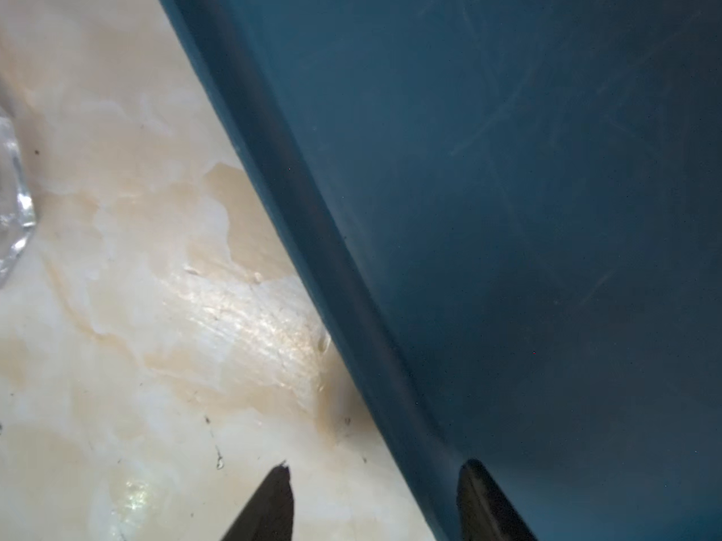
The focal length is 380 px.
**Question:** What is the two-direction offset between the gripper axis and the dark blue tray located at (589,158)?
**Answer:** Right 0.050 metres, up 0.069 metres.

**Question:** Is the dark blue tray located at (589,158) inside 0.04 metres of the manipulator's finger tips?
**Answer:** No.

